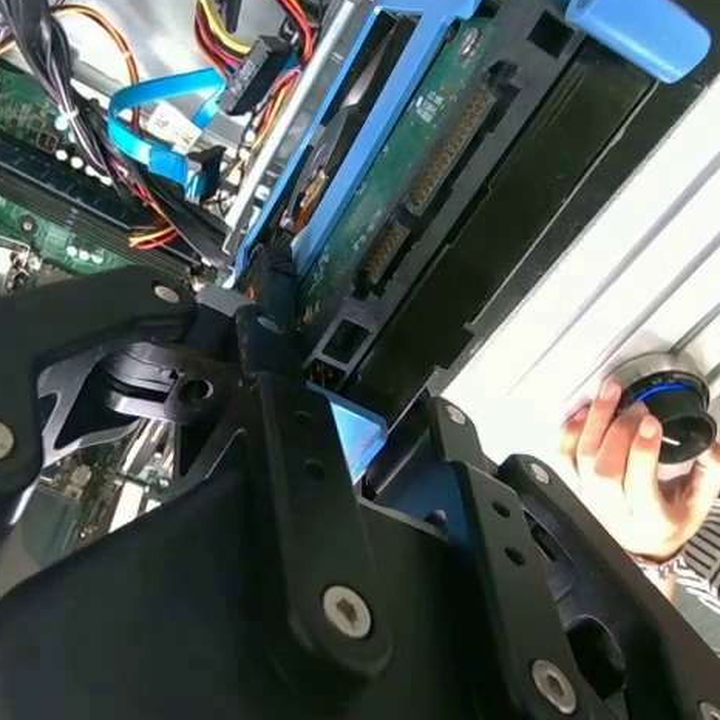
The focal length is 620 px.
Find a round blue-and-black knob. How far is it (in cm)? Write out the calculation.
Position in the image: (668, 411)
Endpoints: (649, 352), (680, 464)
Span in pixels = sqrt((680 - 649)^2 + (464 - 352)^2) = 116 px
True span: about 7.9 cm
Distance from the camera = focal length * true span / span in pixels = 620 * 7.9 / 116 = 42.2 cm
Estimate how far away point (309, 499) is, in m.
0.075
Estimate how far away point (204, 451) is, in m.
0.106
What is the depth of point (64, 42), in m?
0.267
